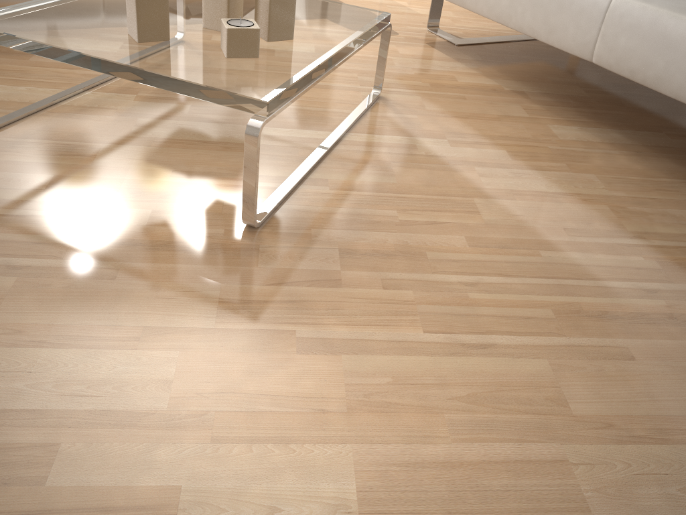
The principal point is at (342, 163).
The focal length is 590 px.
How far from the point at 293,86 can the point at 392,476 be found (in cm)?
65

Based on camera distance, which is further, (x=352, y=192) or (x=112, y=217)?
(x=352, y=192)

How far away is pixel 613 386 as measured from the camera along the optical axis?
0.85m

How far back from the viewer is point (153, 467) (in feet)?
2.20

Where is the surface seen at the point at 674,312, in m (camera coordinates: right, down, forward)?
(0.57, 0.26, 1.01)

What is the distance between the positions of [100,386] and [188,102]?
90 centimetres

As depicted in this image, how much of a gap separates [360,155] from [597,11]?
758mm

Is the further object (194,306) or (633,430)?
(194,306)

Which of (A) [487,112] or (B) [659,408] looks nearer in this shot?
(B) [659,408]

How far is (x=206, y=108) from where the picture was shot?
1.52 metres

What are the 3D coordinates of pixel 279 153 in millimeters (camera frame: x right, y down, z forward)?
(-147, -22, 1350)

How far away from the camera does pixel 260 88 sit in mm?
1028

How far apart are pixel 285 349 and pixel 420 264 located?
0.31 meters

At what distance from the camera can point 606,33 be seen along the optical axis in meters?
1.54

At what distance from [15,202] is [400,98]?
1044 mm

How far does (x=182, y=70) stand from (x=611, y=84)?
5.25 feet

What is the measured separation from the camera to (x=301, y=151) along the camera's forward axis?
1.37 meters

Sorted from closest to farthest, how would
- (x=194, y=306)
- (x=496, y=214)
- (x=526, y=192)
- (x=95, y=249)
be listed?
1. (x=194, y=306)
2. (x=95, y=249)
3. (x=496, y=214)
4. (x=526, y=192)

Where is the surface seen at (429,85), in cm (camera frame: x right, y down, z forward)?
(27, -25, 185)

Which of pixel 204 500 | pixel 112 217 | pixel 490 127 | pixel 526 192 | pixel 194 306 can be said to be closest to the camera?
pixel 204 500

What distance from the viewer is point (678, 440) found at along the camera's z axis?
30.8 inches

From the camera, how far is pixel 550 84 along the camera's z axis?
1.99m

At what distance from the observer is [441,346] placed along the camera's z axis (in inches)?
34.7
